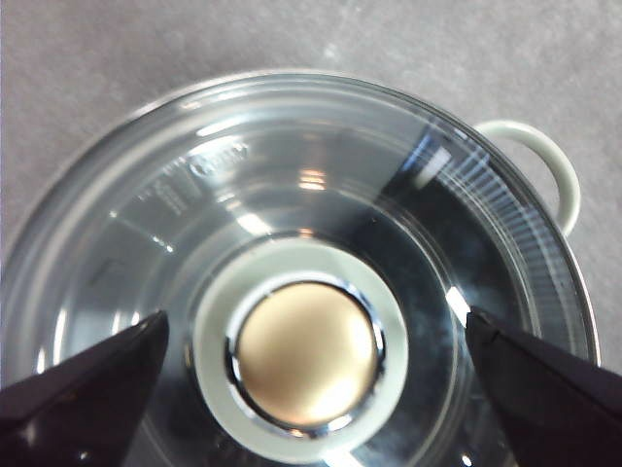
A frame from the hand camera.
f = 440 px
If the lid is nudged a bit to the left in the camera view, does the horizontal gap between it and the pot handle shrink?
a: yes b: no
b

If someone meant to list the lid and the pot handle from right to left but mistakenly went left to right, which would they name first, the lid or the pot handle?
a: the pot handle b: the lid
b

